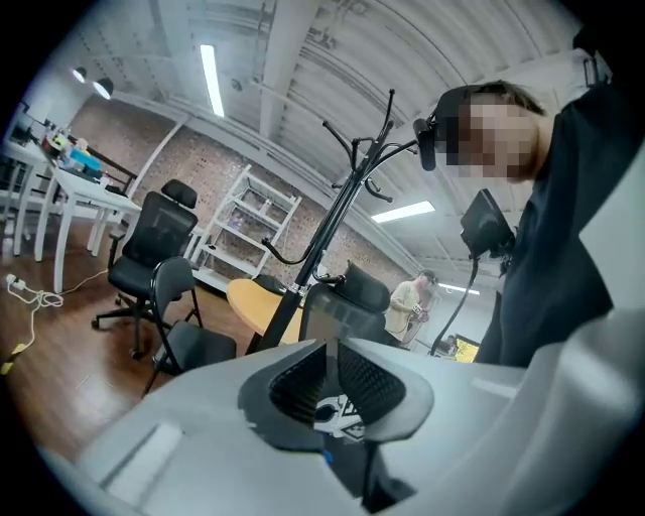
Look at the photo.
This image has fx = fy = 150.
Looking at the spot at <316, 186> and the round wooden table near <258, 303>, the camera sits closer to the round wooden table near <258, 303>.
The spot at <266, 235> lies at roughly 2.7 m from the camera.
From the camera's viewpoint, the closer of the spot at <277, 131> and the spot at <431, 259> is the spot at <277, 131>.
Looking through the camera, the spot at <306, 146> is about 2.4 m away.
In camera coordinates, the spot at <460, 195> has a depth of 1.6 m.
From where the picture was taken, the spot at <263, 191> is about 2.5 m away.
